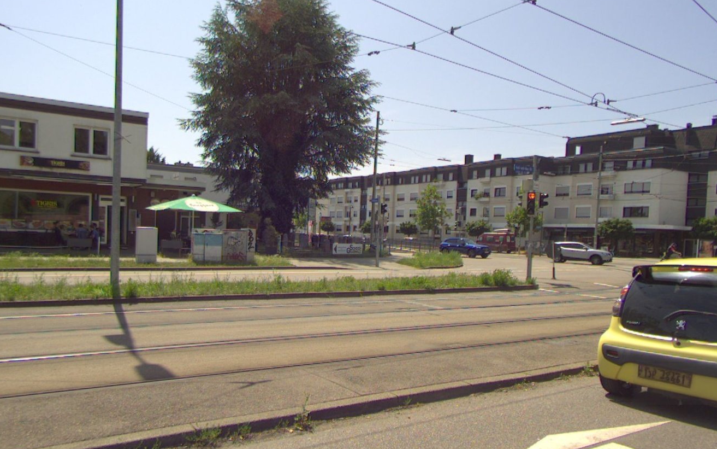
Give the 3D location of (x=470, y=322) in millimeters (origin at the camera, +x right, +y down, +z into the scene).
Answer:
(1931, 1659, 9603)

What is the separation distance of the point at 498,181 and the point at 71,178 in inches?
2513

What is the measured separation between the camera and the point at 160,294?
10.3 meters

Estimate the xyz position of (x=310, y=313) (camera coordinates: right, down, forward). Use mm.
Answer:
(-884, 1545, 9677)

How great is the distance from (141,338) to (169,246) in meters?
22.7

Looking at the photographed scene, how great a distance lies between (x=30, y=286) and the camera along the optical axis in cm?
951

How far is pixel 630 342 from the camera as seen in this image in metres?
5.54

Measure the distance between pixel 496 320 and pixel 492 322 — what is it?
349mm

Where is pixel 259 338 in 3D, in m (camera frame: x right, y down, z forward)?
(-1.40, 1.52, 7.36)

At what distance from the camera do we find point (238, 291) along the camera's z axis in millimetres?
11387

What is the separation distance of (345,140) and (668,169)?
163 ft

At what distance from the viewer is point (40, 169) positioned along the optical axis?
935 inches

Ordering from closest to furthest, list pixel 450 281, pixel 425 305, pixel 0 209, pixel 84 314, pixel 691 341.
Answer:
pixel 691 341
pixel 84 314
pixel 425 305
pixel 450 281
pixel 0 209

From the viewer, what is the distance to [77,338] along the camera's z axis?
6558mm

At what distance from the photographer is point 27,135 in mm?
28122

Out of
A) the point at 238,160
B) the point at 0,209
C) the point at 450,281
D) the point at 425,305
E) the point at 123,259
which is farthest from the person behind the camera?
the point at 238,160

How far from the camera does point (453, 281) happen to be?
51.6 ft

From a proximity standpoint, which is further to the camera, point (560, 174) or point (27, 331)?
point (560, 174)

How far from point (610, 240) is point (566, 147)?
15.0 metres

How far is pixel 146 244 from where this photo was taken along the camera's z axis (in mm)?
21454

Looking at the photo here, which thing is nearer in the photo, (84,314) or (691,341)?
(691,341)

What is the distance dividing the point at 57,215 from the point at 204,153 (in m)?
13.5

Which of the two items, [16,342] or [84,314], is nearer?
[16,342]
